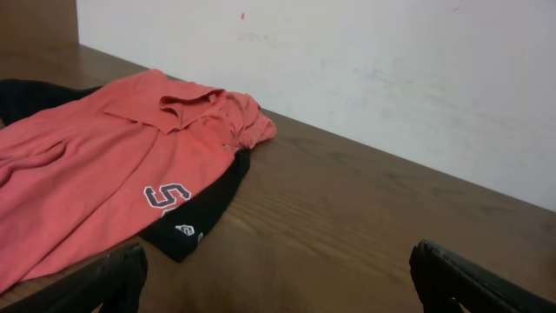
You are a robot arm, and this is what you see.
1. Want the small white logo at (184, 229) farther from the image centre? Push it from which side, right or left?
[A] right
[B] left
A
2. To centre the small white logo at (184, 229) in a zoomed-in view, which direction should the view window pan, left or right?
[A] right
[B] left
B
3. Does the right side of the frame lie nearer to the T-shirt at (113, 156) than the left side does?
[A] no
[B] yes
A
